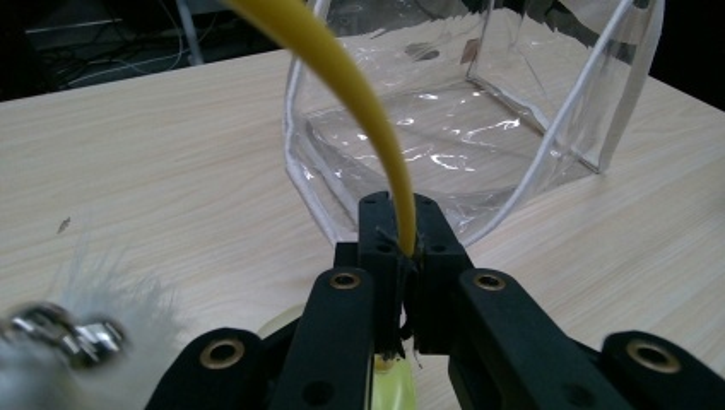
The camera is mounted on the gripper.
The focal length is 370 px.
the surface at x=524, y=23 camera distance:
333 millimetres
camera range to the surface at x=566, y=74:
328 millimetres
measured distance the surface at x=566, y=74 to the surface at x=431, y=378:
282 millimetres
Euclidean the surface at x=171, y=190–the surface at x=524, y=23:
346 millimetres
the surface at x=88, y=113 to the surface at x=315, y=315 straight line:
449 millimetres
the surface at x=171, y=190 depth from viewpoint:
321 millimetres
